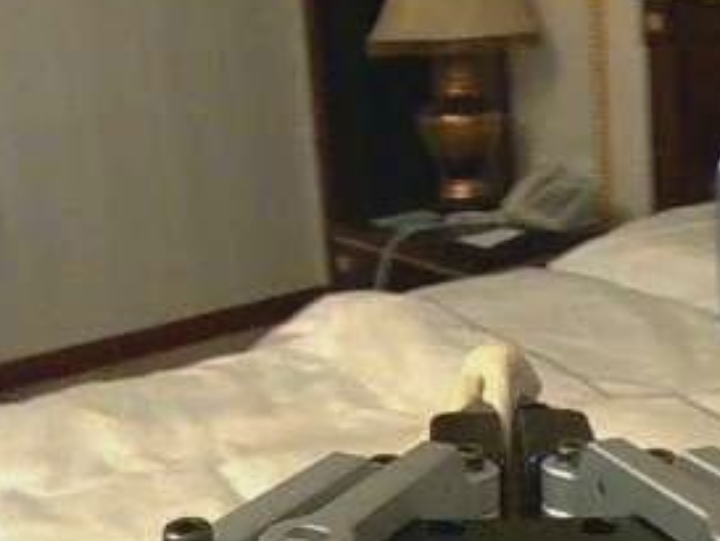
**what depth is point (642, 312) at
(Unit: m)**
around 1.540 meters

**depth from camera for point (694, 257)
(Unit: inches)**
around 71.2 inches

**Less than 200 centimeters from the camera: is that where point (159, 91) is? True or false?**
false

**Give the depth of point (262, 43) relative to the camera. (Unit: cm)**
around 377.6 centimeters

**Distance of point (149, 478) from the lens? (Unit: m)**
around 1.277 meters

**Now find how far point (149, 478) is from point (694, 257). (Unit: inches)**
around 40.6 inches

